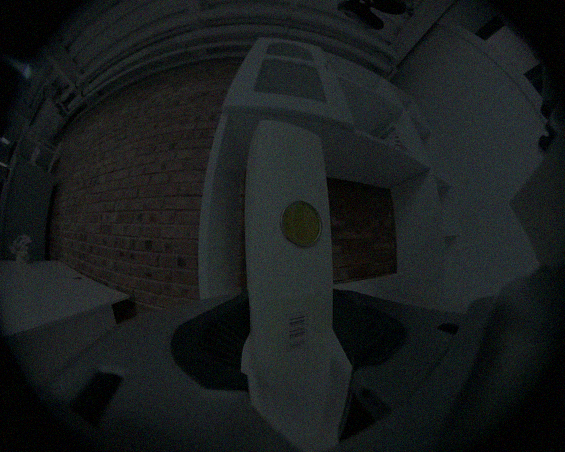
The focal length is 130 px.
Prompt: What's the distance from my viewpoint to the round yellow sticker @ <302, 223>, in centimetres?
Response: 8.1

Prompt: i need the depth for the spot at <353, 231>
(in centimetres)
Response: 56.8

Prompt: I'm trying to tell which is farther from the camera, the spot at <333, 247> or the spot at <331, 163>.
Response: spot at <333, 247>

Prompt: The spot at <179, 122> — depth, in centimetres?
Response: 48.3

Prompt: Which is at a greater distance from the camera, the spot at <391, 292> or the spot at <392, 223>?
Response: spot at <392, 223>

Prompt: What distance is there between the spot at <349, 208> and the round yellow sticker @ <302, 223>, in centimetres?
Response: 57.4

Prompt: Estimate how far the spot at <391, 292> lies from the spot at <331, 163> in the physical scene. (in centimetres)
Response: 59.5

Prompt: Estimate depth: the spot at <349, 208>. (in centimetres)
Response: 57.7

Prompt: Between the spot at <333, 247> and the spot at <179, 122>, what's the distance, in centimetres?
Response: 99.8

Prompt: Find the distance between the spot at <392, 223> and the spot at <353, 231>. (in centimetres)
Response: 28.7

